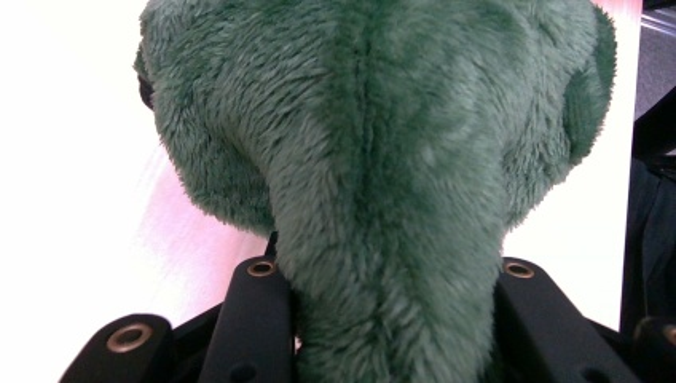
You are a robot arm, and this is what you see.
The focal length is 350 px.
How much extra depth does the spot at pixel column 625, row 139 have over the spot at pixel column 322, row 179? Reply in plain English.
The depth of the spot at pixel column 625, row 139 minus the depth of the spot at pixel column 322, row 179 comes out to 17.7 centimeters.
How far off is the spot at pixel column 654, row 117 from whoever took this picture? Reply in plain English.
From where the picture was taken, the spot at pixel column 654, row 117 is about 38.3 centimeters away.
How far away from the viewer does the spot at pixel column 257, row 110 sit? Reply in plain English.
By my estimate, the spot at pixel column 257, row 110 is 7.1 centimeters from the camera.
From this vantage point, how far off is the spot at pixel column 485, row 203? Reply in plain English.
The spot at pixel column 485, row 203 appears at a camera distance of 6.5 centimeters.
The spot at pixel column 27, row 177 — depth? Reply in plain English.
By my estimate, the spot at pixel column 27, row 177 is 20.0 centimeters from the camera.
